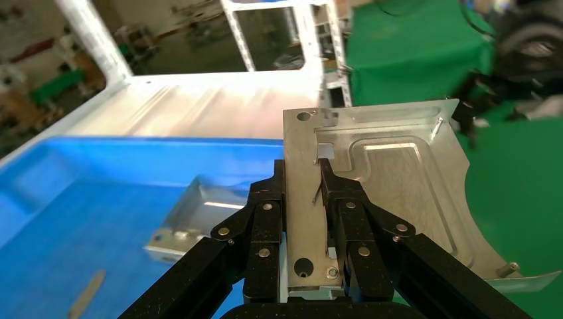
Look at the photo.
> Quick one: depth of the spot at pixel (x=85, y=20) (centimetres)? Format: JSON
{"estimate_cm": 68.8}
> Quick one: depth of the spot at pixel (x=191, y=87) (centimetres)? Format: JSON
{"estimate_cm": 70.8}
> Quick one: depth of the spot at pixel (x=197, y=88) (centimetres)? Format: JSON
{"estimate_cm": 69.6}
